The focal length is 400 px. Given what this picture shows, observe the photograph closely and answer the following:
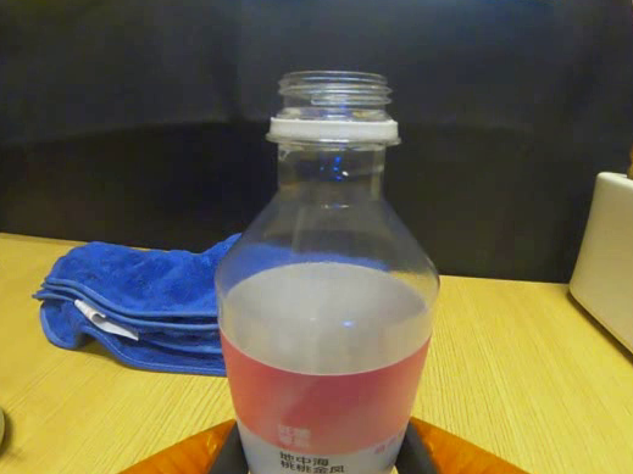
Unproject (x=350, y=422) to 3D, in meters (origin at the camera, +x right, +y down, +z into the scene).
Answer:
(0.008, 0.050, 0.083)

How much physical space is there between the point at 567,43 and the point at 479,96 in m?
0.14

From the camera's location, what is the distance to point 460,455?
0.10 m

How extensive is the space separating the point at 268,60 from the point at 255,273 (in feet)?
1.26

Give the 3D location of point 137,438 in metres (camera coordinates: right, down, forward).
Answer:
(-0.110, 0.136, 0.190)

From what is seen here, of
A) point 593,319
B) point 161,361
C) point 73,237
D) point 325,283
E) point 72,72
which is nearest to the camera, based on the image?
point 325,283

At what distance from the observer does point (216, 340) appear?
0.868 feet

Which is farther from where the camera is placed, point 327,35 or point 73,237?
point 73,237

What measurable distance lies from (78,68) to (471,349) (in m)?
0.60

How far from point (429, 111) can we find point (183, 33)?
0.30 meters

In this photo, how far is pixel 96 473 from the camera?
15.5cm

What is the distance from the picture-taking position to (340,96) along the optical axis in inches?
3.11

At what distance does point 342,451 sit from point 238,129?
0.40 metres

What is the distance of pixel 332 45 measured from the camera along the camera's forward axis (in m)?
0.37

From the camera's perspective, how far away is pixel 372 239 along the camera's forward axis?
83mm

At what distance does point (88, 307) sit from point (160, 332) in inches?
2.80

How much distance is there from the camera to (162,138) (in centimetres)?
44.7

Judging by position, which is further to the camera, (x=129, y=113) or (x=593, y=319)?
(x=129, y=113)

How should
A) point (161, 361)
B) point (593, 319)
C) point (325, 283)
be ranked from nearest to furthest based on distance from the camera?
point (325, 283) < point (161, 361) < point (593, 319)

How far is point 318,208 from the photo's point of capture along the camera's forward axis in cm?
8.4

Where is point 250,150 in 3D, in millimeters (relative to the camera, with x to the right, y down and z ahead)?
(-74, -111, 430)

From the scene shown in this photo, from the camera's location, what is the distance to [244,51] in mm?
390

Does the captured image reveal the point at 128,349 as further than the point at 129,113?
No
